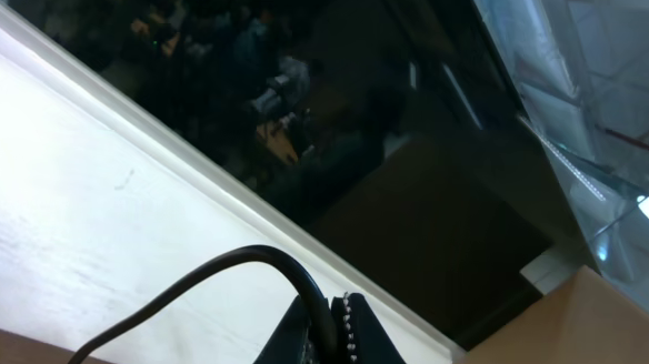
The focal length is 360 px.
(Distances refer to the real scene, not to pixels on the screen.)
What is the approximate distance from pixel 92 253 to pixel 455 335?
0.910m

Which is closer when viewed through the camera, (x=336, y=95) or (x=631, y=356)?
(x=336, y=95)

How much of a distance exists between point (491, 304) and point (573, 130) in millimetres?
2552

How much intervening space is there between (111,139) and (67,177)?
0.074m

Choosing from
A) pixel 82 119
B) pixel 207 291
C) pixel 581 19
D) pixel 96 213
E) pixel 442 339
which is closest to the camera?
pixel 82 119

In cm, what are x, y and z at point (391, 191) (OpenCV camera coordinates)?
(14.1, 2.0, 75.8)

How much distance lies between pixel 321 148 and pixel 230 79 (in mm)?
205

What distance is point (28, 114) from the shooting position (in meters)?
0.398

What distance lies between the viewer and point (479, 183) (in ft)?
2.621

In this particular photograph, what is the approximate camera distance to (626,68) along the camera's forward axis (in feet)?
8.050

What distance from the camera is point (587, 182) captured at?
10.279 ft

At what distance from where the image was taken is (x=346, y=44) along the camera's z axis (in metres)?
0.620

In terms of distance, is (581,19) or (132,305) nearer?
(132,305)

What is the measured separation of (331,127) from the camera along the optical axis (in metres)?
0.681

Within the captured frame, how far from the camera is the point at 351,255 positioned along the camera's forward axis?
773mm

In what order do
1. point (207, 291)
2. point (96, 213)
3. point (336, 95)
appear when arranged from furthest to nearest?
1. point (336, 95)
2. point (207, 291)
3. point (96, 213)

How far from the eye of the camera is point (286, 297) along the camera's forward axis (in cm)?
64.7

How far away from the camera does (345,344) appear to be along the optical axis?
7.7 cm

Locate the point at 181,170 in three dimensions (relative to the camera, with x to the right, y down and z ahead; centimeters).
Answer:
(-18.9, -1.5, 48.0)

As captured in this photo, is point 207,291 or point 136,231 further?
point 207,291

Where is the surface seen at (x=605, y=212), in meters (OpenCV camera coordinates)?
(2.607, 0.283, 3.271)

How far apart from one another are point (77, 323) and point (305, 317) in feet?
2.068

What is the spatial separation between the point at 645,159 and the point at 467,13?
3207mm
